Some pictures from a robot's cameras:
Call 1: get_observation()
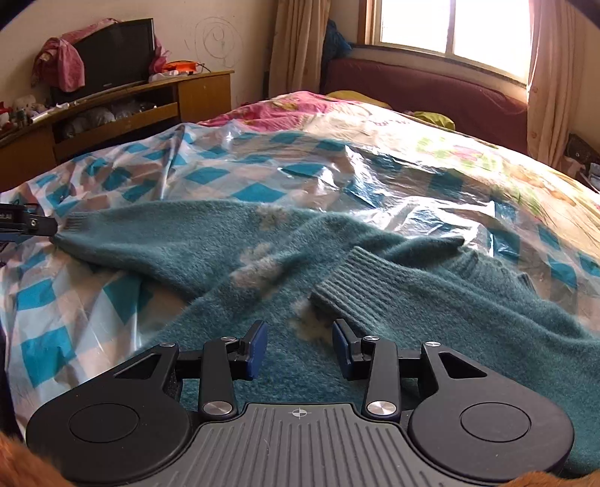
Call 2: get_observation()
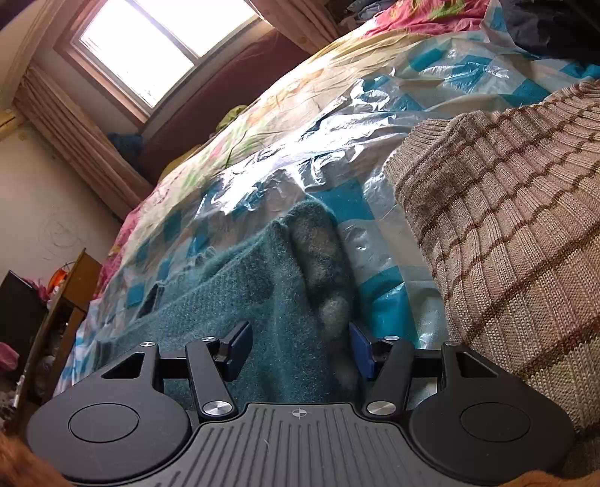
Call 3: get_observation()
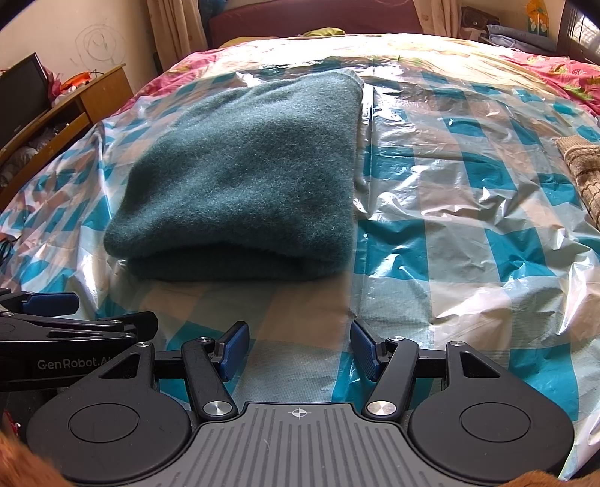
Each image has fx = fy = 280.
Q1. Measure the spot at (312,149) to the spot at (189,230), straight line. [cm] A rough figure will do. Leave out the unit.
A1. 10

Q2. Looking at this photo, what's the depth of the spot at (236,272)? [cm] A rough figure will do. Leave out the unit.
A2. 20

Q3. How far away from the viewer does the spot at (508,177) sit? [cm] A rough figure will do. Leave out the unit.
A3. 23

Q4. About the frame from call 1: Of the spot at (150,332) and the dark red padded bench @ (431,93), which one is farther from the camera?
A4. dark red padded bench @ (431,93)

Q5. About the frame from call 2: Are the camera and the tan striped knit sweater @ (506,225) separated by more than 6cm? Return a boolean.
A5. True

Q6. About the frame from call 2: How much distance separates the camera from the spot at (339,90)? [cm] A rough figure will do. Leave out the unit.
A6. 44

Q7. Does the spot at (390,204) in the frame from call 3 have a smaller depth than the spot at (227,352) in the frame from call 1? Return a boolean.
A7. False

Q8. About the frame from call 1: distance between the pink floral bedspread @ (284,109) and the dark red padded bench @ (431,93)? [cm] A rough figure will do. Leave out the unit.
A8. 137

